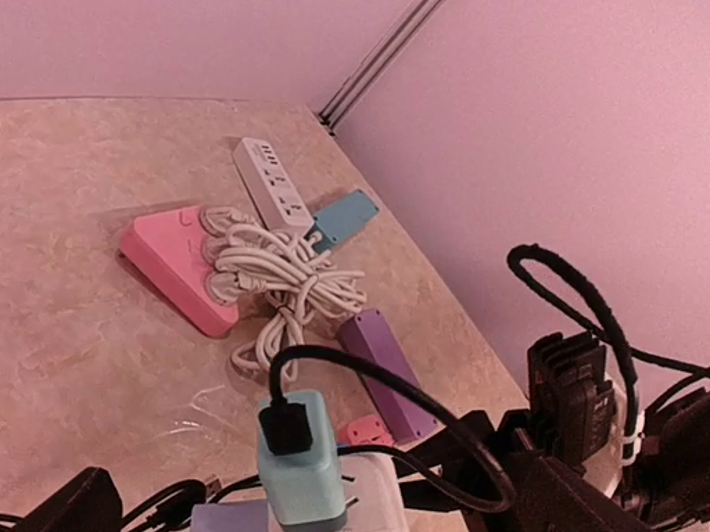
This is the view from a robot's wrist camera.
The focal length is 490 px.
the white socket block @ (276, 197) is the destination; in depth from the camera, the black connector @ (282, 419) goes farther
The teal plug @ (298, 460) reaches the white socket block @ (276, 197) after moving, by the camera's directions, 41 mm left, 138 mm up and 452 mm forward.
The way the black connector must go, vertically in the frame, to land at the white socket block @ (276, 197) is up.
